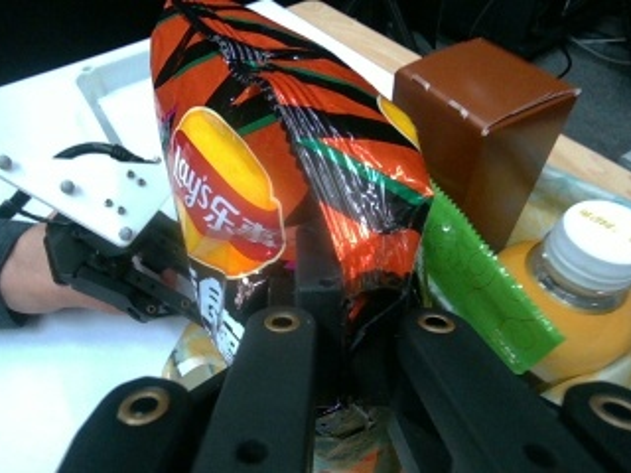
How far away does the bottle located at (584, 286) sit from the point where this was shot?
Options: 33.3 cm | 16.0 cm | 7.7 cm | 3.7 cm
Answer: 16.0 cm
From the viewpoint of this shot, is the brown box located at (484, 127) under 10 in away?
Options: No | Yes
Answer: Yes
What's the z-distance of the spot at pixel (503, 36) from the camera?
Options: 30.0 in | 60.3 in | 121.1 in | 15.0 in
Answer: 60.3 in
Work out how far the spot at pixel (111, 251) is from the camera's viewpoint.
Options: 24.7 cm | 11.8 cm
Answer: 24.7 cm
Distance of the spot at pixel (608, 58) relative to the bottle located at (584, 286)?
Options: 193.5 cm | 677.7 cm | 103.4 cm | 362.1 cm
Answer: 193.5 cm
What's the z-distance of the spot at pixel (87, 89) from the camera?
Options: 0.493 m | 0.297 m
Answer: 0.493 m
